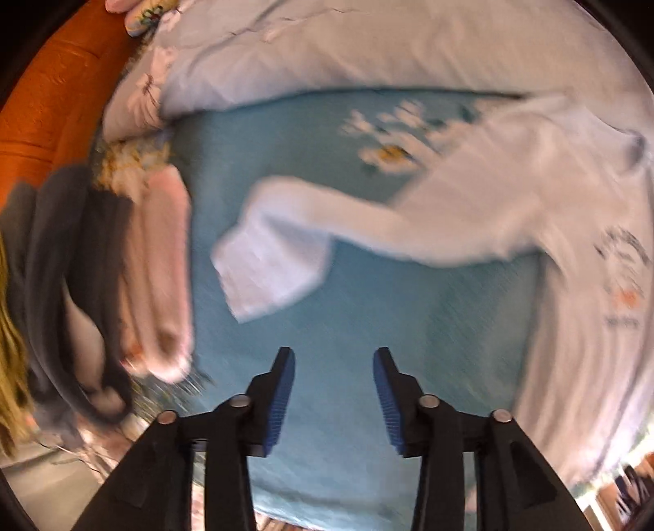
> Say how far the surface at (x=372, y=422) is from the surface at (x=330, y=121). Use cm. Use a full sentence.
In the real scene, the surface at (x=372, y=422) and the surface at (x=330, y=121) are separated by 26.7 cm, point to point.
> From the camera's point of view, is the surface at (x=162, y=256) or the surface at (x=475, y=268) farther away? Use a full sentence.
Seen from the camera, of the surface at (x=475, y=268) and the surface at (x=162, y=256) the further one is the surface at (x=162, y=256).
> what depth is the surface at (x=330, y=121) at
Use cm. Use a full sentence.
From where the picture was taken, the surface at (x=330, y=121) is about 19.3 cm away.
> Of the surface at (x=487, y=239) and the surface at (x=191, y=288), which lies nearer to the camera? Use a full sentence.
For the surface at (x=487, y=239) versus the surface at (x=191, y=288), closer to the camera is the surface at (x=487, y=239).
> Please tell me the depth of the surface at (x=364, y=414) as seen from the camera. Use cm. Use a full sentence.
The camera is separated from the surface at (x=364, y=414) by 19.2 cm.
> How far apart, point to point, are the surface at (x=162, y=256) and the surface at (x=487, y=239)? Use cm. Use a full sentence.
The distance of the surface at (x=162, y=256) from the surface at (x=487, y=239) is about 29.8 cm.
